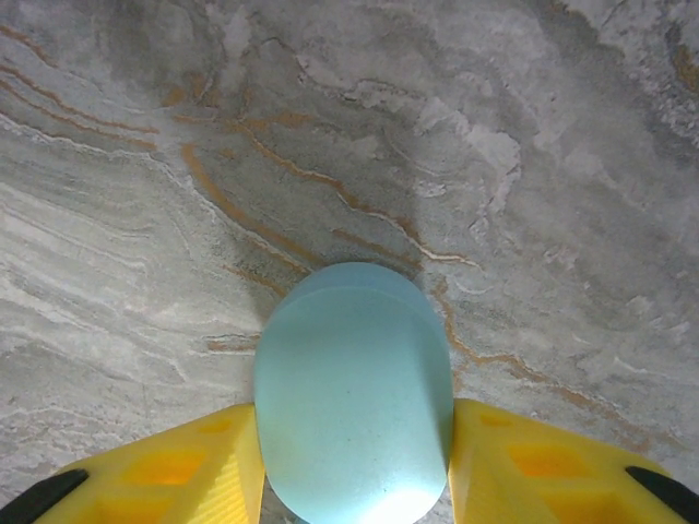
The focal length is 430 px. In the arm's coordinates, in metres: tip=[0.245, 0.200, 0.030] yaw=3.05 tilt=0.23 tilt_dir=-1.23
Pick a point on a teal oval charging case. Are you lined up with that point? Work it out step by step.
Teal oval charging case: pixel (355, 399)
Going straight down, the gripper lands at: (355, 423)
Error right in the picture ≈ 0.001 m
Error up in the picture ≈ 0.012 m
Picture right, in the arm's axes = (cos(yaw), sin(yaw)) = (cos(3.05), sin(3.05)) = (-0.996, 0.091)
Picture up, in the arm's axes = (-sin(yaw), cos(yaw)) = (-0.091, -0.996)
Move = error right × picture right + error up × picture up = 0.001 × (-0.996, 0.091) + 0.012 × (-0.091, -0.996) = (-0.002, -0.012) m
Target = tip + move = (0.245, 0.200) + (-0.002, -0.012) = (0.243, 0.188) m
Distance to move = √((-0.002)² + (-0.012)²) = 0.012 m
Lined up (within 0.02 m)? 0.012 < 0.02, so yes
